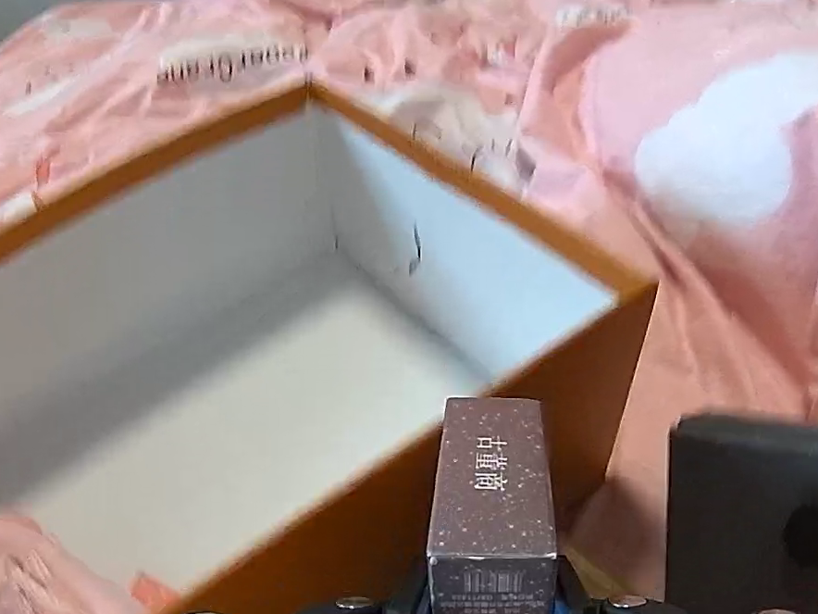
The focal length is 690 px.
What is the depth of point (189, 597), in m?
0.149
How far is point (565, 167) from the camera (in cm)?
44.5
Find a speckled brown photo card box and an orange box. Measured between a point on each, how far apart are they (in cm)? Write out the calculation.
Speckled brown photo card box: at (492, 532), depth ≈ 12.3 cm
Orange box: at (400, 495), depth ≈ 18.3 cm
Offset in the image plane ≈ 2.5 cm
Depth offset = 18.3 − 12.3 = 6.0 cm
Total distance = √(offset in the image plane² + depth offset²) = √(2.5² + 6.0²) = 6.5 cm
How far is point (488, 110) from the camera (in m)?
0.521
